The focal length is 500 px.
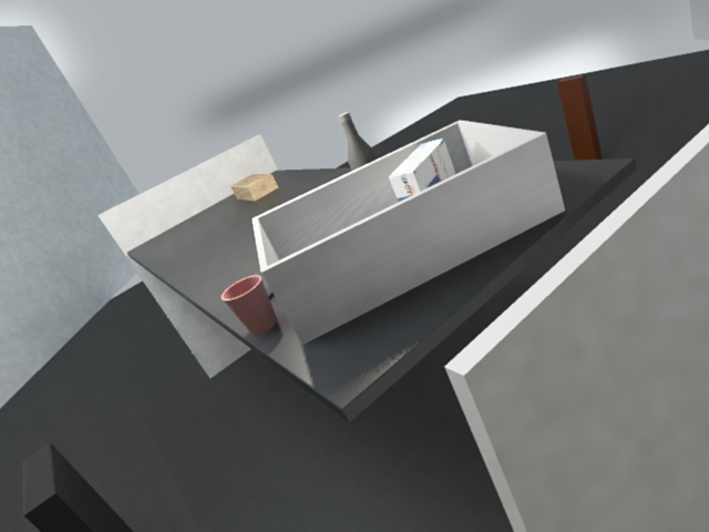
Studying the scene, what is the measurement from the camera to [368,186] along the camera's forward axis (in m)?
1.300

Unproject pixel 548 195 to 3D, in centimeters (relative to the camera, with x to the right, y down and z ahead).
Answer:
(39.4, -14.3, 98.7)

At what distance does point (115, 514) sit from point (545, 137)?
1910mm

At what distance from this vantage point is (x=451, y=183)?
0.931 meters

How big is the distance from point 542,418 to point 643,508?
0.251 metres

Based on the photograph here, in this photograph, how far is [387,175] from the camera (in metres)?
1.301

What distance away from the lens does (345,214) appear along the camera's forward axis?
51.59 inches

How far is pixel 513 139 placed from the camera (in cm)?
105.0

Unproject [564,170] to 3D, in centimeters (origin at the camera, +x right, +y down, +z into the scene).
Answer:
(51.2, -23.4, 118.5)

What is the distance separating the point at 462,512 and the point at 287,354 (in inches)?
32.48

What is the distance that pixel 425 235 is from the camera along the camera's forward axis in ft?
3.132

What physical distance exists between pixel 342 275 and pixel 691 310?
0.571 meters

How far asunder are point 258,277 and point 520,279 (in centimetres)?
157.1

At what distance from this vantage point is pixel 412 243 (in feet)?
3.129

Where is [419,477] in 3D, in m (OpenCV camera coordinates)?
(0.209, 0.673, 1.583)

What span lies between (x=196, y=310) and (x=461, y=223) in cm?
198.0

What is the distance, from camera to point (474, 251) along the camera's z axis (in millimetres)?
990

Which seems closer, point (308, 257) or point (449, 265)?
point (308, 257)

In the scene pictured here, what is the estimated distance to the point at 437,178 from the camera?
3.871 ft
